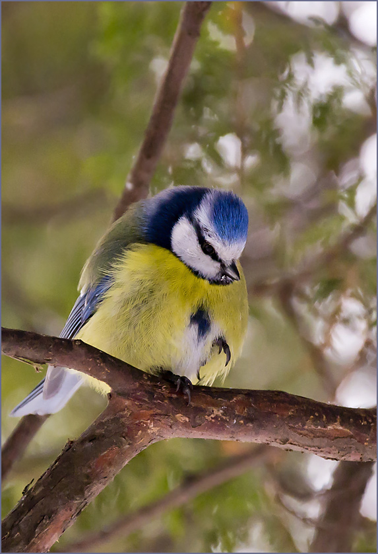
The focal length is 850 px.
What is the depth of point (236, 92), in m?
0.336
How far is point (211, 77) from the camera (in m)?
0.341
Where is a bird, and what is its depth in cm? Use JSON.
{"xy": [161, 294], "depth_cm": 27.5}
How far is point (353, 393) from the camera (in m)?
0.341
